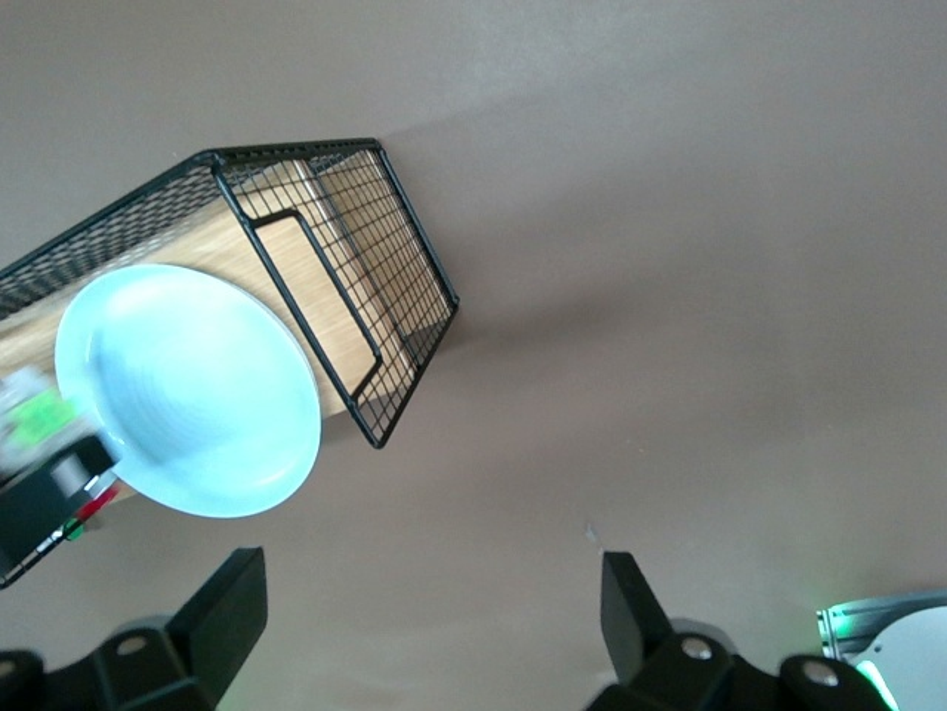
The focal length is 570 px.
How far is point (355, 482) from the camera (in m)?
0.61
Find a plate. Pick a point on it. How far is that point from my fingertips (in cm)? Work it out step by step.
Where the fingertips would meet: at (439, 566), depth: about 16.4 cm
Plate: at (196, 381), depth: about 39.3 cm
Forward = object depth - fingertip depth = 39.3 - 16.4 = 22.9 cm
Right of the fingertips: about -18.3 cm
Down from the fingertips: about -4.3 cm
Distance = sqrt(forward^2 + right^2 + down^2) = sqrt(22.9^2 + (-18.3)^2 + (-4.3)^2) = 29.6 cm
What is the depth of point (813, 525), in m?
0.56
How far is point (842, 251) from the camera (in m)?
0.45
